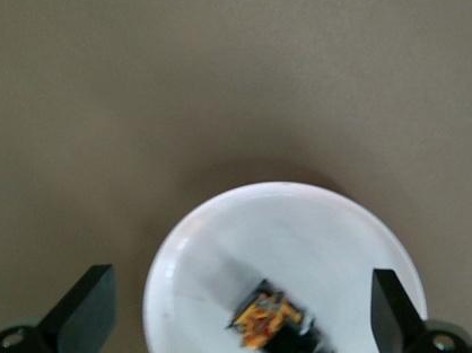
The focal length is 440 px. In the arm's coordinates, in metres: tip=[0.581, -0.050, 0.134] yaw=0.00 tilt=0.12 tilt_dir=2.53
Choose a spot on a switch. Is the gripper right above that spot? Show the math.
Switch: at (279, 335)
Spot straight below the gripper: (276, 201)
Error right in the image ≈ 0.003 m
Error up in the image ≈ -0.079 m
Image right, in the arm's axes = (cos(yaw), sin(yaw)) = (cos(0.00), sin(0.00)) = (1.000, 0.000)
Image up, in the arm's axes = (-sin(yaw), cos(yaw)) = (0.000, 1.000)
Move = error right × image right + error up × image up = 0.003 × (1.000, 0.000) + (-0.079) × (0.000, 1.000) = (0.003, -0.079) m
Goal = tip + move = (0.581, -0.050) + (0.003, -0.079) = (0.584, -0.129) m
Length of the move = √(0.003² + (-0.079)²) = 0.079 m
Lined up (within 0.02 m)? 0.079 ≥ 0.02, so no
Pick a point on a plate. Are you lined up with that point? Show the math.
Plate: at (283, 230)
Spot straight below the gripper: (276, 201)
Error right in the image ≈ 0.004 m
Error up in the image ≈ -0.021 m
Image right, in the arm's axes = (cos(yaw), sin(yaw)) = (cos(0.00), sin(0.00)) = (1.000, 0.000)
Image up, in the arm's axes = (-sin(yaw), cos(yaw)) = (0.000, 1.000)
Move = error right × image right + error up × image up = 0.004 × (1.000, 0.000) + (-0.021) × (0.000, 1.000) = (0.004, -0.021) m
Goal = tip + move = (0.581, -0.050) + (0.004, -0.021) = (0.585, -0.071) m
Length of the move = √(0.004² + (-0.021)²) = 0.021 m
Lined up (within 0.02 m)? 0.021 ≥ 0.02, so no
